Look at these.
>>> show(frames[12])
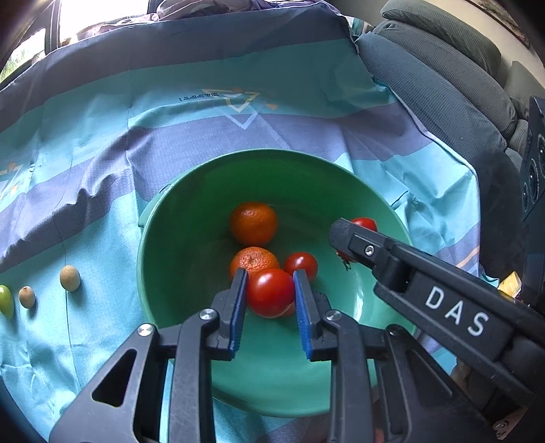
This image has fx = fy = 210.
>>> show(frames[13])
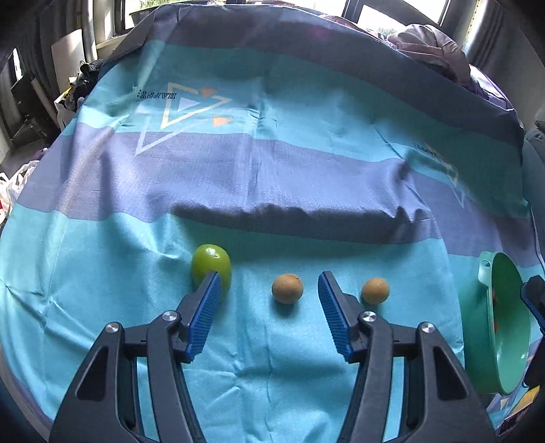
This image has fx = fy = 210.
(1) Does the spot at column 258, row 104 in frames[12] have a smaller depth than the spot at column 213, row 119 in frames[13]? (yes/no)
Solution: no
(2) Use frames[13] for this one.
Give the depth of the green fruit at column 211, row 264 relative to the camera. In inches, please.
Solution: 5.8
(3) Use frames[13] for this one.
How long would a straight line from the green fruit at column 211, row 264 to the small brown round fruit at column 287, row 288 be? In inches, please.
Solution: 2.4
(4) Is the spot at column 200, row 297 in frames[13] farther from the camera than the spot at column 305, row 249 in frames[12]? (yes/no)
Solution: no
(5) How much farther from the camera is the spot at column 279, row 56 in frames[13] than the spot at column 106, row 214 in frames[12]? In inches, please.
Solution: 6.1
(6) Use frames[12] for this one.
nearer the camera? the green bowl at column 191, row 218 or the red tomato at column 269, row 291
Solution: red tomato
